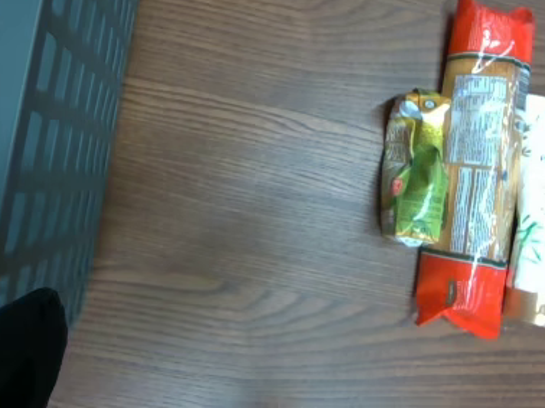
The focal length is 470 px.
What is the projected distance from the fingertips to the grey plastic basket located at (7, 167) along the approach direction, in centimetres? Approx. 8.6cm.
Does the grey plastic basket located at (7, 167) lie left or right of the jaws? left
